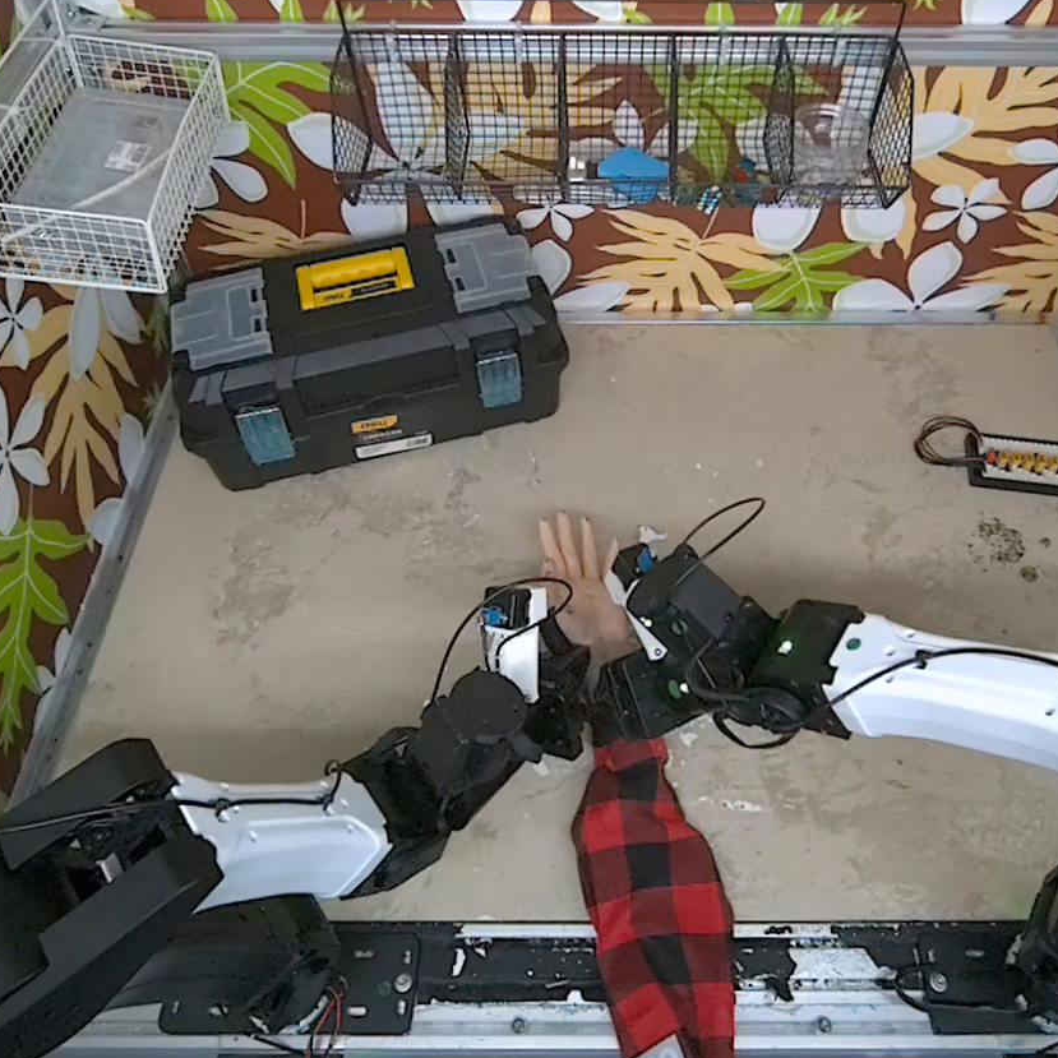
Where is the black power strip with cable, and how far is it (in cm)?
(1034, 466), 107.0 cm
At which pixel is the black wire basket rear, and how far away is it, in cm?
(481, 102), 99.5 cm
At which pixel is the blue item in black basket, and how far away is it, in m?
(637, 176), 0.958 m
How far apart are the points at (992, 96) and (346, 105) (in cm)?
69.8
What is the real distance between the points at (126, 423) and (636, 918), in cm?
79.6
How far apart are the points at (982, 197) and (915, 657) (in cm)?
75.1
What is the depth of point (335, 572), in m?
0.998
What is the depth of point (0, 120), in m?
0.819
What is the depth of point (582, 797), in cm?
83.6
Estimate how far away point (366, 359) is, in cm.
96.2
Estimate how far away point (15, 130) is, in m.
0.834
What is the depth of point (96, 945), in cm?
42.7
